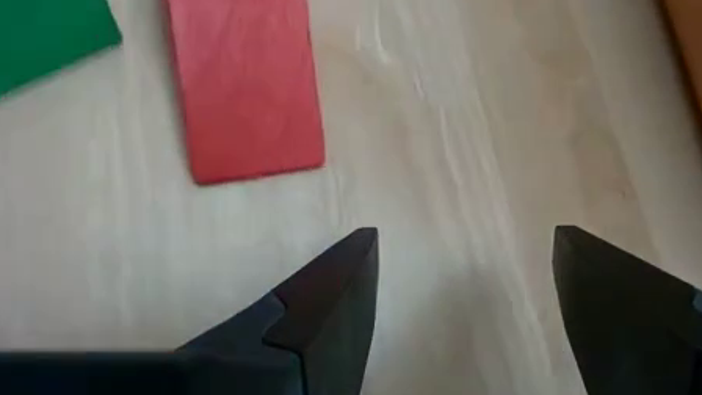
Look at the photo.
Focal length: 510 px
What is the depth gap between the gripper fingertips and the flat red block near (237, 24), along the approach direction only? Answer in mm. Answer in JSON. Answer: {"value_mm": 15}
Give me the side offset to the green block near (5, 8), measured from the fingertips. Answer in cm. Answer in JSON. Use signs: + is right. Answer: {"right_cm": -8}
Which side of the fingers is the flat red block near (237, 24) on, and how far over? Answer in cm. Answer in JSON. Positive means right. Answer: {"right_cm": -5}
